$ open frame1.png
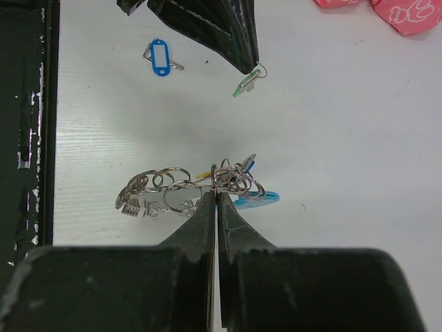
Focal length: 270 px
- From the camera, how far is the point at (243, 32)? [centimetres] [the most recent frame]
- Estimated at 18.2 cm.
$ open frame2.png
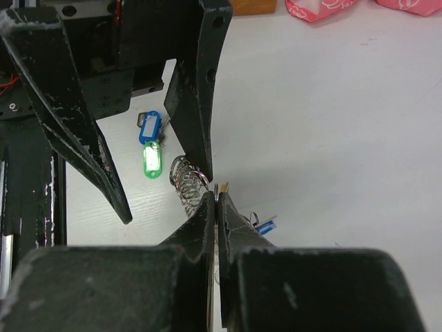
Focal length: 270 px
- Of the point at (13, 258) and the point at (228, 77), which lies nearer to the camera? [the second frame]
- The point at (13, 258), I think.
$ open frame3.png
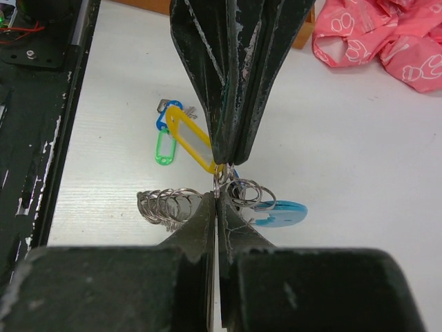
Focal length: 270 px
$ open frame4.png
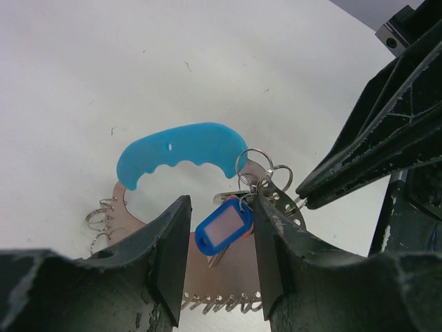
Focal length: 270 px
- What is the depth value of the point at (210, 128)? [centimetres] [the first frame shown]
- Approximately 35.1 cm.
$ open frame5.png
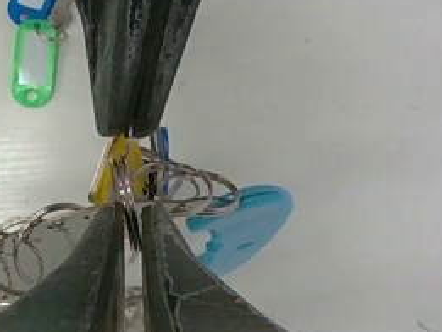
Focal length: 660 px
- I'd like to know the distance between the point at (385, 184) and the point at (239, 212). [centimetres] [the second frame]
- approx 18.1 cm
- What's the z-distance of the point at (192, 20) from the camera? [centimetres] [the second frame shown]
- Somewhere near 15.0 cm.
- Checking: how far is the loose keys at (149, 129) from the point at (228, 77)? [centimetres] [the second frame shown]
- Roughly 13.3 cm in a straight line.
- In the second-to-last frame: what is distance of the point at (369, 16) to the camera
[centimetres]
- Its depth is about 56.3 cm.
